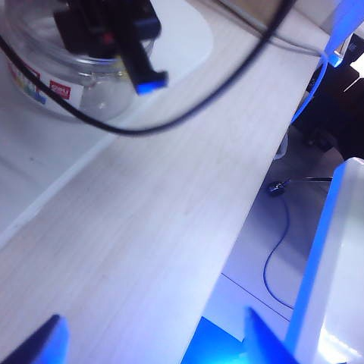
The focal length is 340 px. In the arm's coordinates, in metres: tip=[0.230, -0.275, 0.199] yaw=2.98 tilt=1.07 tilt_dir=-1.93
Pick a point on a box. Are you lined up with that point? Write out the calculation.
Box: at (75, 84)
Spot straight below the gripper: (84, 360)
Error right in the image ≈ -0.042 m
Error up in the image ≈ 0.156 m
Image right, in the arm's axes = (cos(yaw), sin(yaw)) = (cos(2.98), sin(2.98)) = (-0.987, 0.161)
Image up, in the arm's axes = (-sin(yaw), cos(yaw)) = (-0.161, -0.987)
Move = error right × image right + error up × image up = -0.042 × (-0.987, 0.161) + 0.156 × (-0.161, -0.987) = (0.016, -0.161) m
Goal = tip + move = (0.230, -0.275) + (0.016, -0.161) = (0.246, -0.436) m
Distance to move = √(0.016² + (-0.161)²) = 0.162 m
Lined up (within 0.02 m)? 0.162 ≥ 0.02, so no
